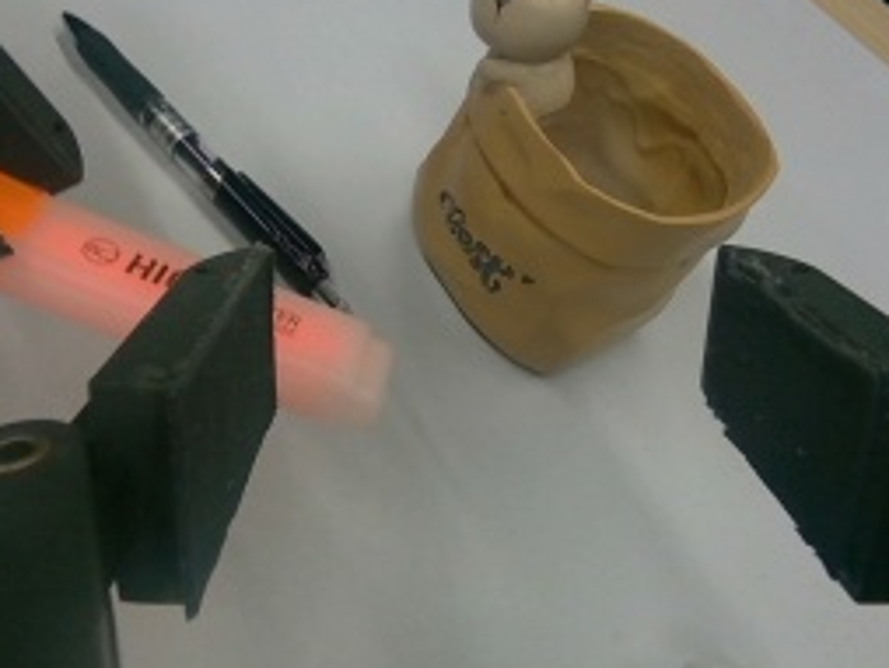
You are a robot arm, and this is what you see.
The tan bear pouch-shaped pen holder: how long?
0.096m

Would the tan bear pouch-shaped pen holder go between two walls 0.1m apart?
Yes

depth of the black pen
0.232m

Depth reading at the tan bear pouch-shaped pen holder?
0.173m

